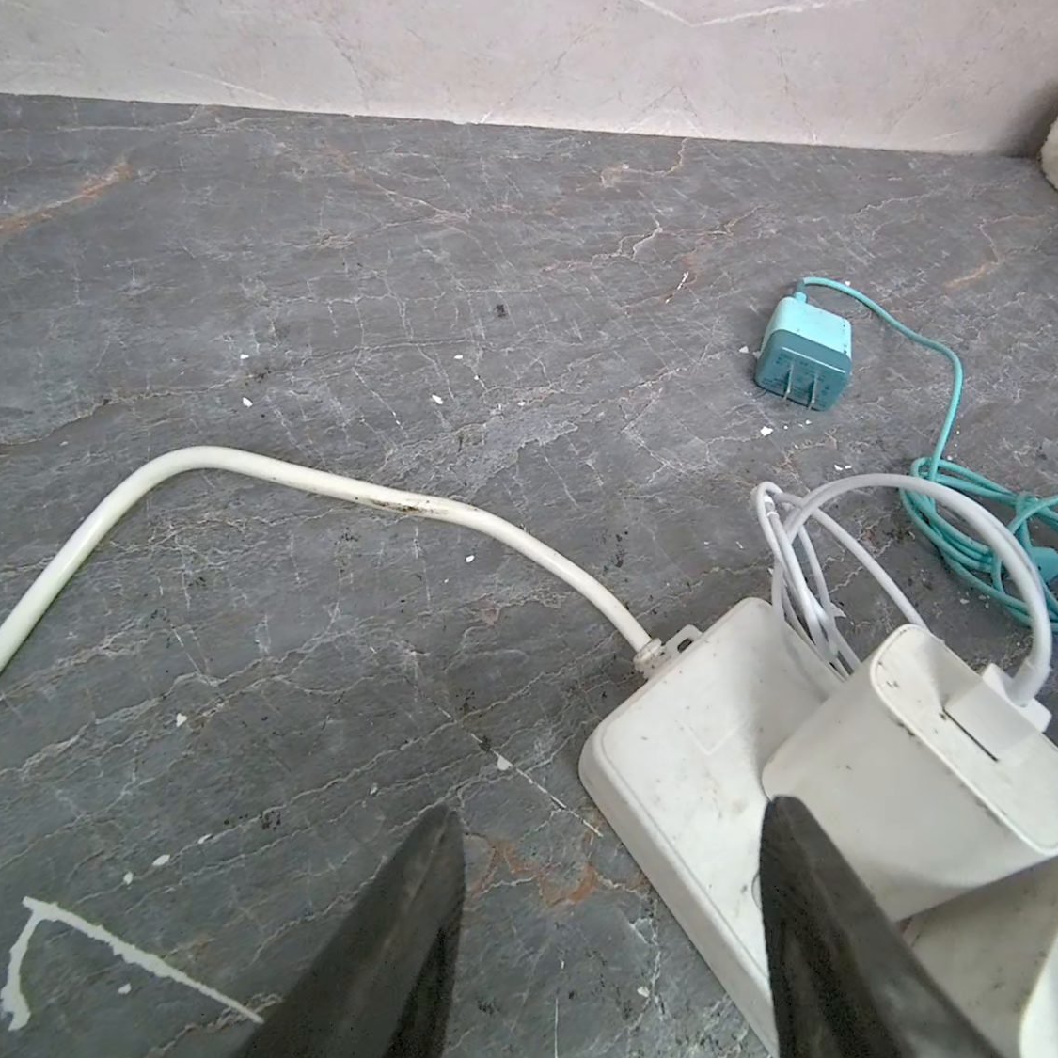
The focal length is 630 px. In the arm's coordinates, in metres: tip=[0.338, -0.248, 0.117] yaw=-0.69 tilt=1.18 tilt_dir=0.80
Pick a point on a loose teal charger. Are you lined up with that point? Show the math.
Loose teal charger: pixel (803, 355)
Going straight down, the gripper lands at: (533, 949)
Error right in the picture ≈ 0.109 m
Error up in the picture ≈ 0.218 m
Picture right, in the arm's axes = (cos(yaw), sin(yaw)) = (cos(-0.69), sin(-0.69)) = (0.771, -0.637)
Picture up, in the arm's axes = (-sin(yaw), cos(yaw)) = (0.637, 0.771)
Move = error right * picture right + error up * picture up = 0.109 * (0.771, -0.637) + 0.218 * (0.637, 0.771) = (0.223, 0.099) m
Goal = tip + move = (0.338, -0.248) + (0.223, 0.099) = (0.561, -0.149) m
Distance to move = sqrt(0.223^2 + 0.099^2) = 0.244 m
Lined up (within 0.02 m)? 0.244 >= 0.02, so no
